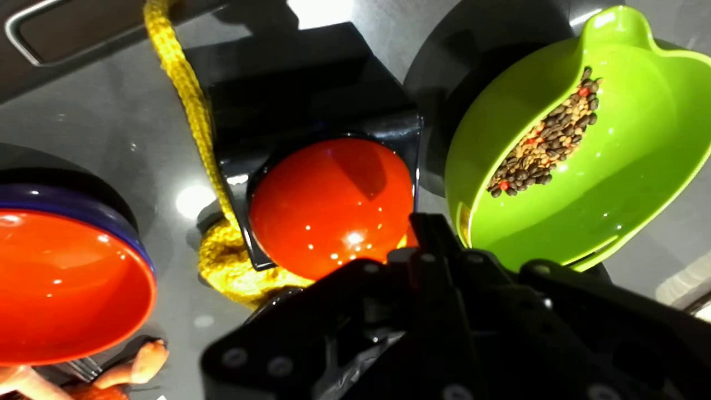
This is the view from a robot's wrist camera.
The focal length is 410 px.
### Need depth of the green bowl at (600, 184) from the camera.
35.6 centimeters

### Guess how far pixel (106, 40) is from the lens.
22.0 centimeters

### Can you tell how far pixel (149, 138) is from the camera?
25.4 centimeters

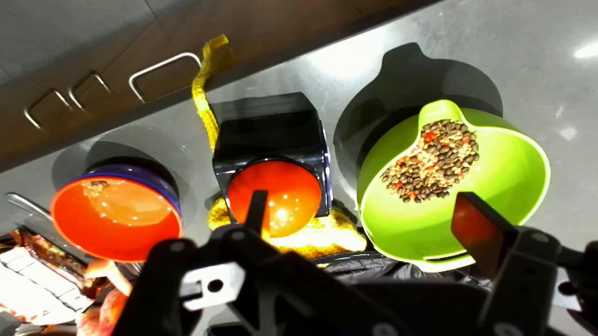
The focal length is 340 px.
### Need depth of the button at (299, 198) from the camera.
31.1 centimeters

### Guess how far the green bowl at (504, 164) is from the lens.
38.9 centimeters

### Can you tell how far pixel (68, 39) is from the camera?
120.6 centimeters

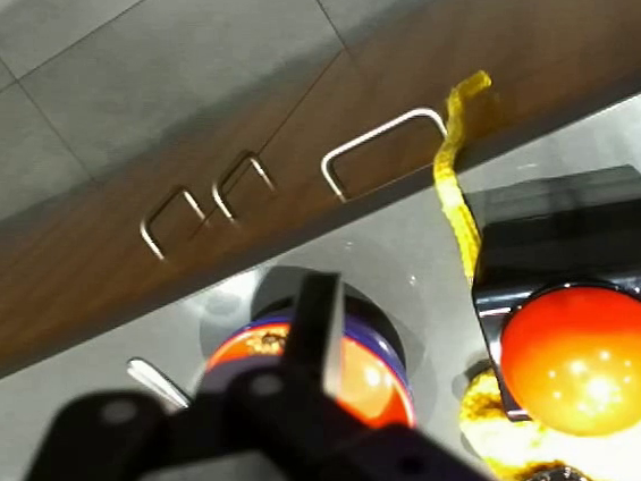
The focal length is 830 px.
### Need depth of the black box at (567, 231) from the camera.
46.0 centimeters

### Guess how far pixel (245, 6) is from the lens.
147.7 centimeters

### Can you tell how far the big orange button at (590, 360) is from the camera?
39.6 centimeters

